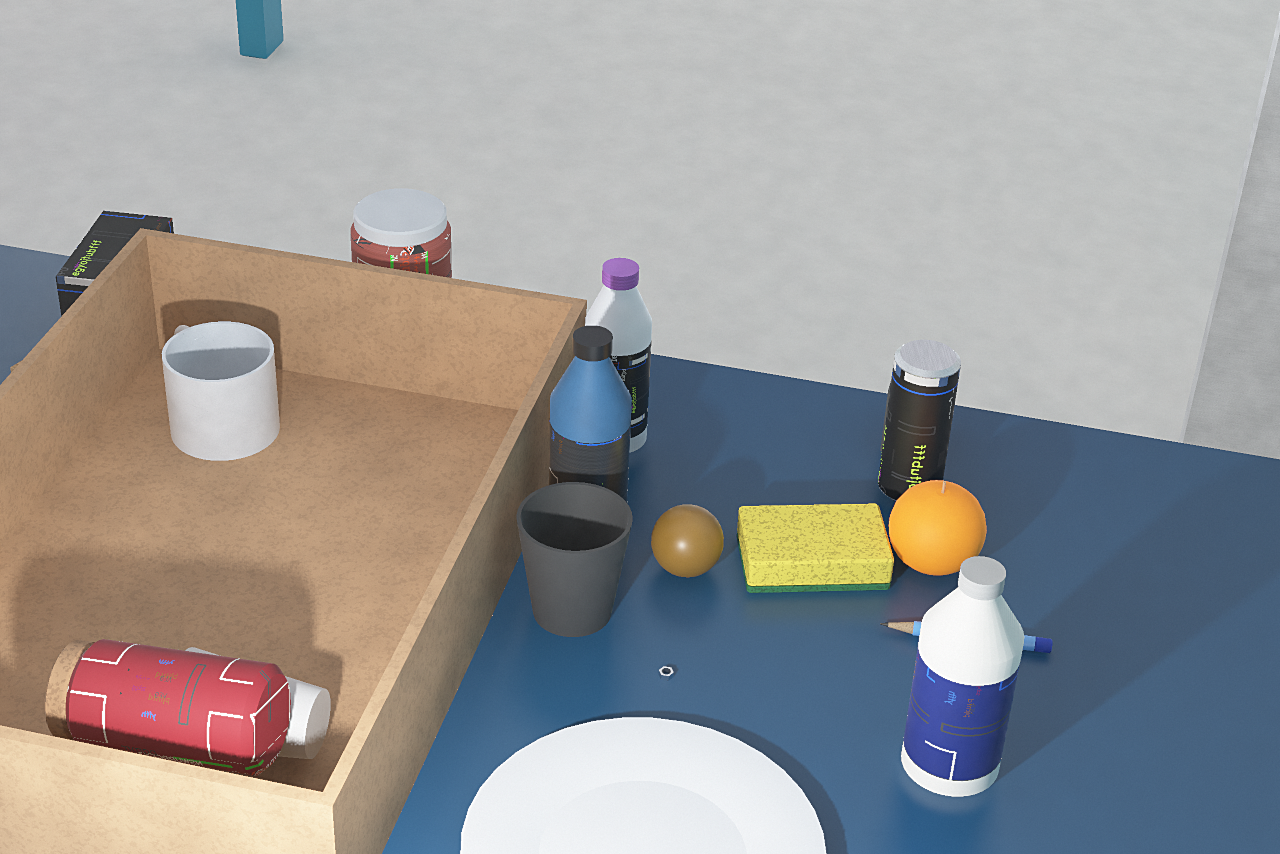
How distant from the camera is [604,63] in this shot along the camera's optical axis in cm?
378.0

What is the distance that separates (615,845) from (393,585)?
0.316 m

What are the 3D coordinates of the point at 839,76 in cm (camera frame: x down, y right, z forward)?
(-64.7, 36.8, 377.3)

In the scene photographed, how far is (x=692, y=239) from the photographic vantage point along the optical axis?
3.266 metres

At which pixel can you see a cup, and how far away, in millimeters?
[573, 577], 1494 millimeters

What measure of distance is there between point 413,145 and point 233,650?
2.085m

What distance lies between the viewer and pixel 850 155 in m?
3.520

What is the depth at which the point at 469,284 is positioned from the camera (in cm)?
171.7

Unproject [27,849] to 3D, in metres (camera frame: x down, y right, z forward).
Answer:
(0.273, -0.395, 1.319)

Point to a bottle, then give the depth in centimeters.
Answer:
(963, 684), 136.0 centimeters

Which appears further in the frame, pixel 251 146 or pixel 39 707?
pixel 251 146

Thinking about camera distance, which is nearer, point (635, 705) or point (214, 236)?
point (635, 705)

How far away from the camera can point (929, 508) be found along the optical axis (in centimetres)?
157.8

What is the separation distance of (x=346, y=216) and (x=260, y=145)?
0.289m

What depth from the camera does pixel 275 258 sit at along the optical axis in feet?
5.724

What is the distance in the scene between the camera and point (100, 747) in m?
1.259

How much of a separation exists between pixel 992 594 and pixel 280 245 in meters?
2.062

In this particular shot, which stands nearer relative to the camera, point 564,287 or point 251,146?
point 564,287

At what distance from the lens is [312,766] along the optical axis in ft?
4.643
